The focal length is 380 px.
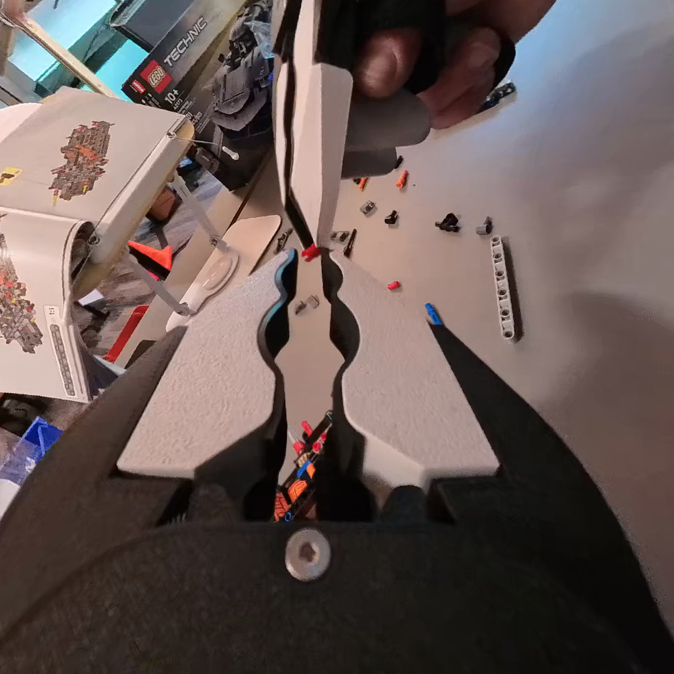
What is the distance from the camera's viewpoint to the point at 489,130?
0.353m

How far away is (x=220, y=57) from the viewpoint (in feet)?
2.055

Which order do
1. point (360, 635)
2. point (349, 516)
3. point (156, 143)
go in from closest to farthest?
point (360, 635) → point (349, 516) → point (156, 143)

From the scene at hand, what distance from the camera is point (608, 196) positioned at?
25.1 cm

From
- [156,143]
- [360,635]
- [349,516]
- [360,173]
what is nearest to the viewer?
[360,635]

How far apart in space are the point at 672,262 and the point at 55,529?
0.278m

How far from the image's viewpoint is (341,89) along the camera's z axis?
127 millimetres

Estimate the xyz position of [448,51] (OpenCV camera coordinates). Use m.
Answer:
(0.052, -0.134, 0.166)

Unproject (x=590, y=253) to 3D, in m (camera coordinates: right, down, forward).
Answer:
(0.156, -0.054, 0.241)

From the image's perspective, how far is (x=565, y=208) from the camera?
26.6cm

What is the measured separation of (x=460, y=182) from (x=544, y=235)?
4.30 inches

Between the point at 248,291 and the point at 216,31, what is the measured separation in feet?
2.522

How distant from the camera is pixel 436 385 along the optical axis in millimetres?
82

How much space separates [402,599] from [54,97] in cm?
70.9

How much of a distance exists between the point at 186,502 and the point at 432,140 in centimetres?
43.6

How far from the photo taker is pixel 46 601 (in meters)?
0.047

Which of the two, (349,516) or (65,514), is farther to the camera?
(349,516)

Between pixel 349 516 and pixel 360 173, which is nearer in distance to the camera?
pixel 360 173

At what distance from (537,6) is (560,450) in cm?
21.8

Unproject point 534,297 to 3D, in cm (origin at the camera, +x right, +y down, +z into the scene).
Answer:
(12.5, -2.8, 25.1)

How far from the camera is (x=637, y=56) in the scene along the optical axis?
0.944 ft

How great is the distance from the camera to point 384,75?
0.133 meters
